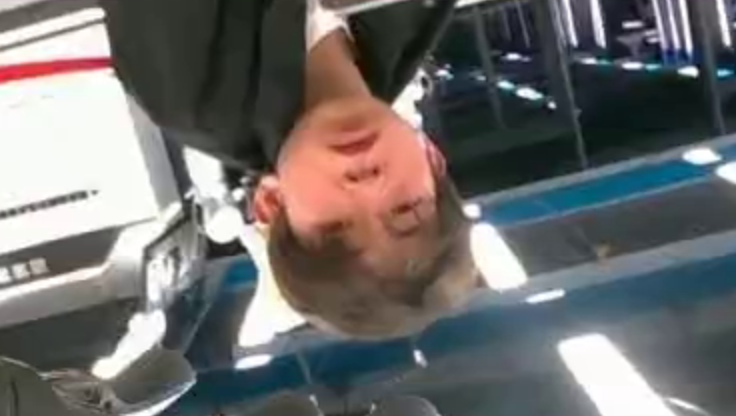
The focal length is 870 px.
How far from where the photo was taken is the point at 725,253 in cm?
387.8

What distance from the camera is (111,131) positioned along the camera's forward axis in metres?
6.052

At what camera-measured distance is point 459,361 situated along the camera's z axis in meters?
3.817

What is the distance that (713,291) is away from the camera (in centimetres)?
393.4

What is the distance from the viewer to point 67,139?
19.860 feet

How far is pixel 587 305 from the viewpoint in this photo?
3870 mm
